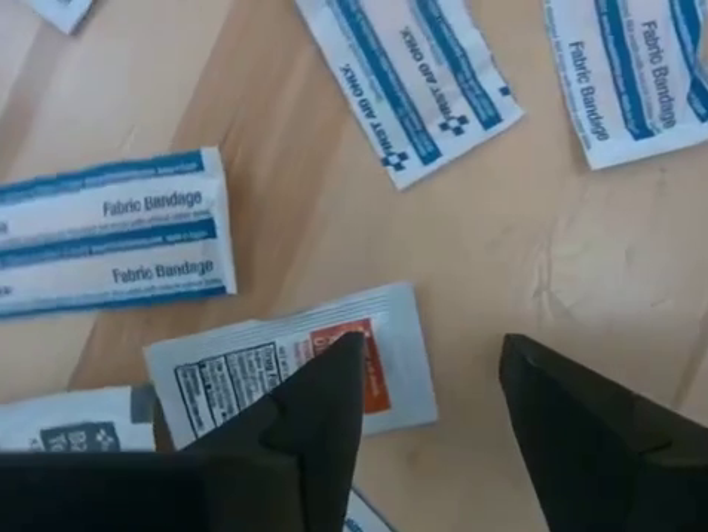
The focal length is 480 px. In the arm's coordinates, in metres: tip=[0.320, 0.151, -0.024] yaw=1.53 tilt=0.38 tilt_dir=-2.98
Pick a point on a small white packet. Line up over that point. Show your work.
Small white packet: pixel (100, 421)
Where the gripper would land: (436, 352)
Offset right in the image ~ -0.079 m
Offset up in the image ~ -0.018 m
Image right, in the arm's axes = (cos(yaw), sin(yaw)) = (cos(1.53), sin(1.53)) = (0.041, 0.999)
Image up, in the arm's axes = (-sin(yaw), cos(yaw)) = (-0.999, 0.041)
Move = offset right * image right + offset up * image up = -0.079 * (0.041, 0.999) + (-0.018) * (-0.999, 0.041) = (0.015, -0.080) m
Goal = tip + move = (0.320, 0.151) + (0.015, -0.080) = (0.335, 0.071) m
Distance to move = sqrt(0.015**2 + (-0.080)**2) = 0.081 m
Already lined up (within 0.02 m)? 0.081 >= 0.02, so no
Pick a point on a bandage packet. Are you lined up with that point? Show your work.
Bandage packet: pixel (407, 52)
Where the gripper would land: (436, 352)
Offset right in the image ~ -0.007 m
Offset up in the image ~ 0.068 m
Image right, in the arm's axes = (cos(yaw), sin(yaw)) = (cos(1.53), sin(1.53)) = (0.041, 0.999)
Image up, in the arm's axes = (-sin(yaw), cos(yaw)) = (-0.999, 0.041)
Move = offset right * image right + offset up * image up = -0.007 * (0.041, 0.999) + 0.068 * (-0.999, 0.041) = (-0.068, -0.004) m
Goal = tip + move = (0.320, 0.151) + (-0.068, -0.004) = (0.252, 0.147) m
Distance to move = sqrt((-0.068)**2 + (-0.004)**2) = 0.068 m
Lined up (within 0.02 m)? 0.068 >= 0.02, so no
